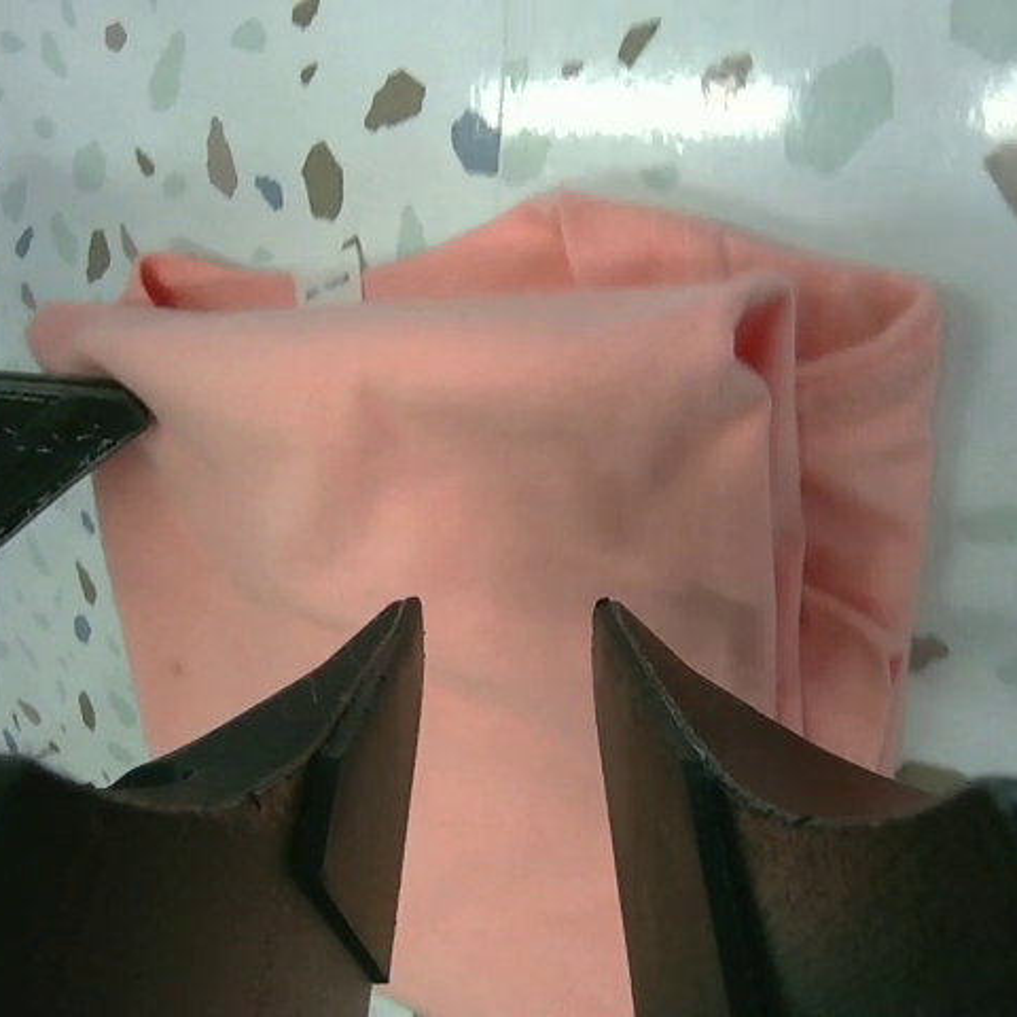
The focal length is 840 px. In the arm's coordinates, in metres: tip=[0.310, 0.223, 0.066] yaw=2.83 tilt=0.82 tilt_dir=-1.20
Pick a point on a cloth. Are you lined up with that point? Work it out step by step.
Cloth: at (645, 407)
Going straight down, the gripper lands at: (589, 575)
Offset right in the image ≈ 0.018 m
Offset up in the image ≈ 0.037 m
Image right, in the arm's axes = (cos(yaw), sin(yaw)) = (cos(2.83), sin(2.83)) = (-0.952, 0.307)
Image up, in the arm's axes = (-sin(yaw), cos(yaw)) = (-0.307, -0.952)
Move = offset right * image right + offset up * image up = 0.018 * (-0.952, 0.307) + 0.037 * (-0.307, -0.952) = (-0.028, -0.030) m
Target = tip + move = (0.310, 0.223) + (-0.028, -0.030) = (0.282, 0.193) m
Length of the move = sqrt((-0.028)^2 + (-0.030)^2) = 0.041 m
Lined up (within 0.02 m)? 0.041 >= 0.02, so no
